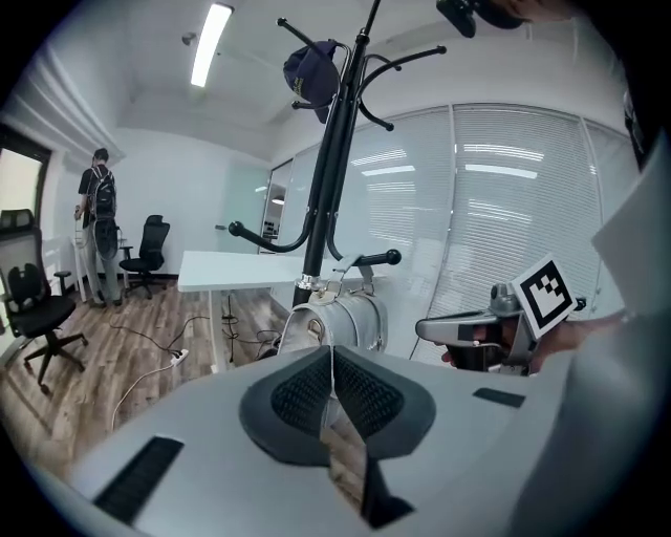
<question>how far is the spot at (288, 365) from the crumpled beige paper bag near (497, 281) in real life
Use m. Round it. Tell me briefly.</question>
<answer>The camera can't see the crumpled beige paper bag from here.</answer>
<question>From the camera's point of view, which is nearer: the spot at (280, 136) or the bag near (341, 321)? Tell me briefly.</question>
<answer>I'd say the bag near (341, 321).</answer>
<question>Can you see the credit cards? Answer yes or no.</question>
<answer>No</answer>
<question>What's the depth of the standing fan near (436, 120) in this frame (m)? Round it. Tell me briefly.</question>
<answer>I can't spot any standing fan.</answer>
